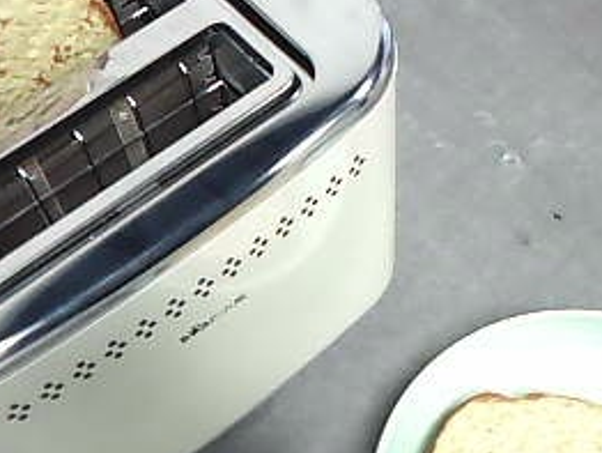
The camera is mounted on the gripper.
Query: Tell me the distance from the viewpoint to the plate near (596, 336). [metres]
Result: 0.518 m
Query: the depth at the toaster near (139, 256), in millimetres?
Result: 363 mm
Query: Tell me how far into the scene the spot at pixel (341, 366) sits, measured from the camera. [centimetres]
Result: 53.6 cm
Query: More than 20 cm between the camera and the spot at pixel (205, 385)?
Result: yes
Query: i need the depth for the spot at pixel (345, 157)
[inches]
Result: 16.1 in
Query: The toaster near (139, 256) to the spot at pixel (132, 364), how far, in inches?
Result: 2.2 in
